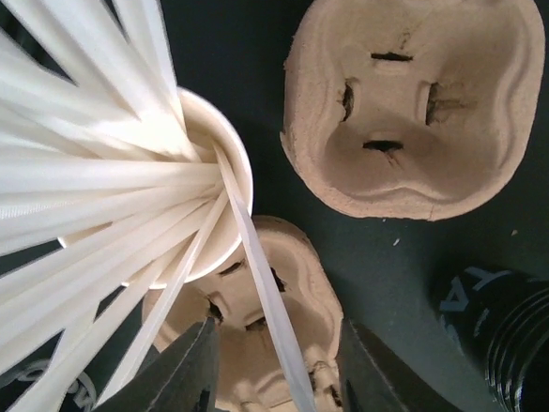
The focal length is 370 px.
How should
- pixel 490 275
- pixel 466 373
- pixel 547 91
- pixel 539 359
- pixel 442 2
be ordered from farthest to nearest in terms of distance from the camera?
1. pixel 466 373
2. pixel 547 91
3. pixel 490 275
4. pixel 539 359
5. pixel 442 2

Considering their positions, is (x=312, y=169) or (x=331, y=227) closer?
(x=312, y=169)

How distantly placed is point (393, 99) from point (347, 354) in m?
0.152

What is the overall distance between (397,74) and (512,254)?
19.8 cm

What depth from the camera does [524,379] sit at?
17.7cm

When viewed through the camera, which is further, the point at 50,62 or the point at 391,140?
the point at 50,62

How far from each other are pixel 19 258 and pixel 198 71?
0.190 meters

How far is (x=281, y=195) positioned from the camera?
0.273 meters

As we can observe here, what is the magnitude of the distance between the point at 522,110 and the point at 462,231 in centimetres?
15.0

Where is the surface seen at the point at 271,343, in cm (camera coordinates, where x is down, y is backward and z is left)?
(9.0, -23.9, 0.2)

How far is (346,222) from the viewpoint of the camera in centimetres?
28.0

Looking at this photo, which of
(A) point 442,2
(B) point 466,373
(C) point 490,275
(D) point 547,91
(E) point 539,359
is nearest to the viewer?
(A) point 442,2

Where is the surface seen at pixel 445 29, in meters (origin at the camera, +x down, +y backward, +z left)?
(-0.081, -0.168, -0.078)

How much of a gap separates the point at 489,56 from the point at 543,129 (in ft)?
0.526

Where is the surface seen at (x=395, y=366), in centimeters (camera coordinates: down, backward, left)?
(2.9, -6.6, -2.2)

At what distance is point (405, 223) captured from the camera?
28.3 centimetres

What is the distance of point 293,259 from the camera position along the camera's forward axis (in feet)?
0.694

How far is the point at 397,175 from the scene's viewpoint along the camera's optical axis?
0.172 m

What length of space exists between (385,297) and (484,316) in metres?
0.085

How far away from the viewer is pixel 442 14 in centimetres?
15.7

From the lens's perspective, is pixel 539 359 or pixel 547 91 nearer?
pixel 539 359

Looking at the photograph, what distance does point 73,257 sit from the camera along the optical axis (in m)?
0.128

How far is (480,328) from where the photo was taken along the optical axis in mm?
216
